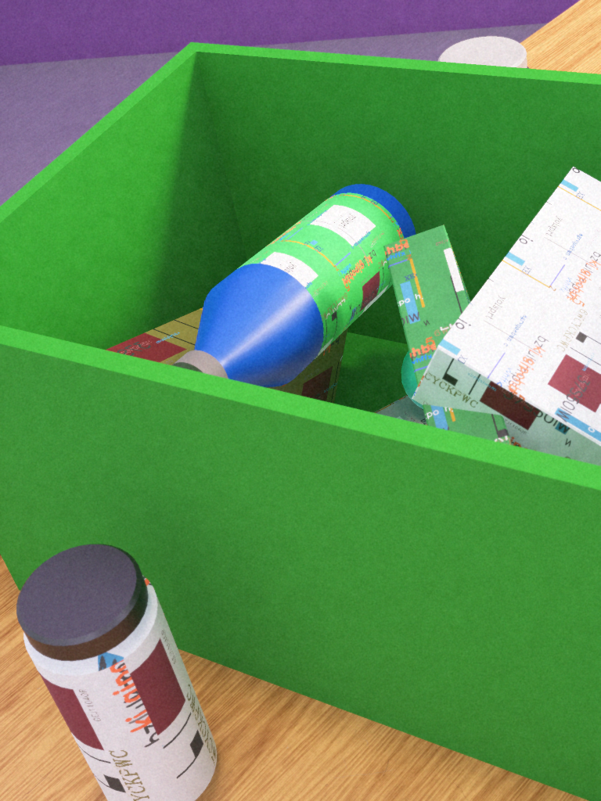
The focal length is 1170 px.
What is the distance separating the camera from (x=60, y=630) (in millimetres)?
506

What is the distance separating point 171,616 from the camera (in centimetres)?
65.5

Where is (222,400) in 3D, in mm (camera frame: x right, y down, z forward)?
(-33, 0, 496)

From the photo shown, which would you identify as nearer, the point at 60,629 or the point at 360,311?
the point at 60,629

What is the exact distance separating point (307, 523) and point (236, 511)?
0.040 meters

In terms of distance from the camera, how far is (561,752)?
21.62 inches

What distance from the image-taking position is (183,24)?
335.7 centimetres

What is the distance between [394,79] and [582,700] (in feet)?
1.245

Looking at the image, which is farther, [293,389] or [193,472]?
[293,389]

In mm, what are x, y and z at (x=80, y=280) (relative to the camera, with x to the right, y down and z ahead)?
(-133, -72, 706)

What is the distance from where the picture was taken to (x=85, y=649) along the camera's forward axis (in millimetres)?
505

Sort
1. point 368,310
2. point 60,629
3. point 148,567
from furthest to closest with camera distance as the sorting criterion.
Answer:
point 368,310 → point 148,567 → point 60,629

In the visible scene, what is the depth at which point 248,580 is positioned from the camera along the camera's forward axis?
0.586 m

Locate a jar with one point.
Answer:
[116,675]

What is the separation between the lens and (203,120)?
0.783m

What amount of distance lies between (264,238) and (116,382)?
13.43 inches

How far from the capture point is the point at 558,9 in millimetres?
3116

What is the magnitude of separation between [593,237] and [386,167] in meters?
0.186
